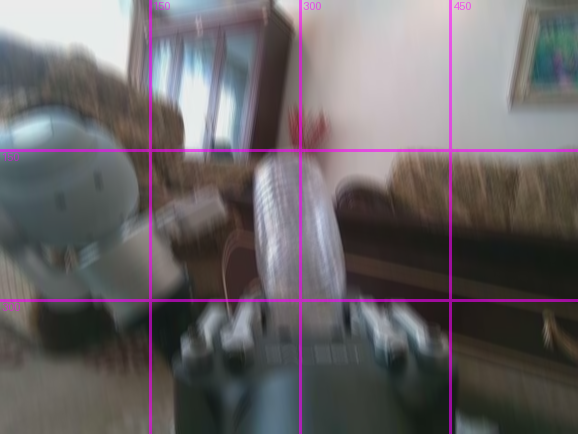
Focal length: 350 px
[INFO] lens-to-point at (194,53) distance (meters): 3.29
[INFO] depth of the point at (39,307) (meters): 0.89
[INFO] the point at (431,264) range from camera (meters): 0.60
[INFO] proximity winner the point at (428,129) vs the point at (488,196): point at (488,196)
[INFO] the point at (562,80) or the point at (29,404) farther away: point at (562,80)
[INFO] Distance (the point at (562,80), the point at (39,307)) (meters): 2.94
